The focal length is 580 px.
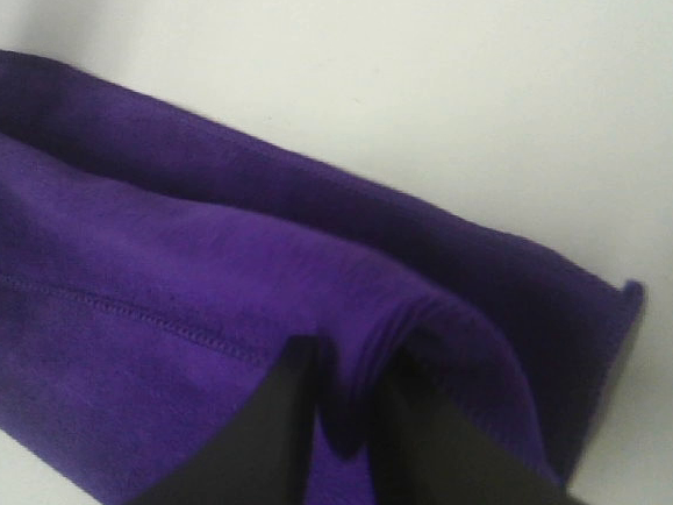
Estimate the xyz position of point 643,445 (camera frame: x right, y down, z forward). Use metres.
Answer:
(0.071, 0.044, 0.137)

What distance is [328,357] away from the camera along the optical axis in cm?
10.6

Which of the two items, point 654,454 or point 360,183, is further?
point 360,183

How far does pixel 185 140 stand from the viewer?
0.613 feet

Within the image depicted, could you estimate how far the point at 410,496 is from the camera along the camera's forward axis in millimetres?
71

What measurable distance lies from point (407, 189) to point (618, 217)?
2.14 inches

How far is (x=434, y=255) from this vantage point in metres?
0.15

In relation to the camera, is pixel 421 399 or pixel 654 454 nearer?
pixel 421 399

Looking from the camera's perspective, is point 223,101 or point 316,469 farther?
point 223,101

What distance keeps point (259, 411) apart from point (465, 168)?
0.10 metres

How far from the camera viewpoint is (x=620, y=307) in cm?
13.7

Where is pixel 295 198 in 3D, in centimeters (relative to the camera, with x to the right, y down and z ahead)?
(-1.2, -1.6, 16.9)

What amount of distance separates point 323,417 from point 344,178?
8.0cm

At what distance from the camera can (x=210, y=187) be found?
0.18 meters

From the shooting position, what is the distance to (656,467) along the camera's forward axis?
13.6 centimetres

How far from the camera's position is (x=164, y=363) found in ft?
0.58

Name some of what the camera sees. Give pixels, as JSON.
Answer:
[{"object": "cloth", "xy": [198, 257]}]

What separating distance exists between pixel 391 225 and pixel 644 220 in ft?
0.20
